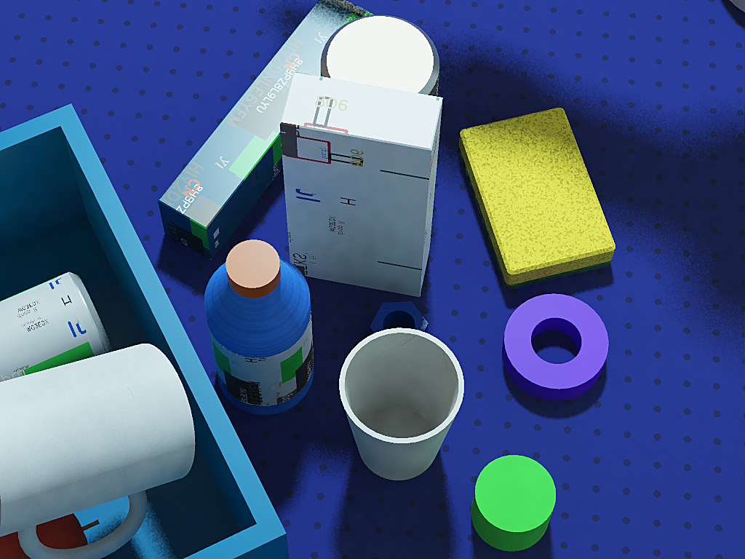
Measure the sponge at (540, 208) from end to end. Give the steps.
Real size ≈ 11.4 cm
Opposite edges: (509, 118), (563, 275)
Size in pixels = √((563 - 509)² + (275 - 118)²) = 166 px
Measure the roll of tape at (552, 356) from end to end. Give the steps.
Real size ≈ 6.9 cm
Opposite edges: (542, 398), (567, 295)
Size in pixels = √((567 - 542)² + (398 - 295)²) = 106 px
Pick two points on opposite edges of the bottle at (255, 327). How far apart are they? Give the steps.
Real size ≈ 6.0 cm
Opposite edges: (209, 336), (310, 318)
Size in pixels = √((310 - 209)² + (336 - 318)²) = 103 px
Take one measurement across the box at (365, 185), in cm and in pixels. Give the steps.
Real size ≈ 9.0 cm
Opposite edges: (283, 171), (433, 197)
Size in pixels = √((433 - 283)² + (197 - 171)²) = 152 px
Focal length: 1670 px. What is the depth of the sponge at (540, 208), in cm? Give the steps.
Depth = focal length · real size / size in pixels = 1670 · 11.4 / 166 = 114.7 cm
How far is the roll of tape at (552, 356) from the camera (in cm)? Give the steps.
Depth = focal length · real size / size in pixels = 1670 · 6.9 / 106 = 108.7 cm
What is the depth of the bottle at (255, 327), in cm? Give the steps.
Depth = focal length · real size / size in pixels = 1670 · 6.0 / 103 = 97.3 cm
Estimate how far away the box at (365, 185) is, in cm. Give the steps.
Depth = focal length · real size / size in pixels = 1670 · 9.0 / 152 = 98.9 cm
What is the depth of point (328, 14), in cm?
112.6
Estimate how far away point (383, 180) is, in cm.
95.6
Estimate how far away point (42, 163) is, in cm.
102.1
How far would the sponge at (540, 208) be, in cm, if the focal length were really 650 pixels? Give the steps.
Depth = focal length · real size / size in pixels = 650 · 11.4 / 166 = 44.6 cm
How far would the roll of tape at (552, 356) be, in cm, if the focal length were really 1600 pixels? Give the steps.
Depth = focal length · real size / size in pixels = 1600 · 6.9 / 106 = 104.2 cm
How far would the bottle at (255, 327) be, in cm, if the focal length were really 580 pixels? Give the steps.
Depth = focal length · real size / size in pixels = 580 · 6.0 / 103 = 33.8 cm
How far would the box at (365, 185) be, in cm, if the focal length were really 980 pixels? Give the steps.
Depth = focal length · real size / size in pixels = 980 · 9.0 / 152 = 58.0 cm
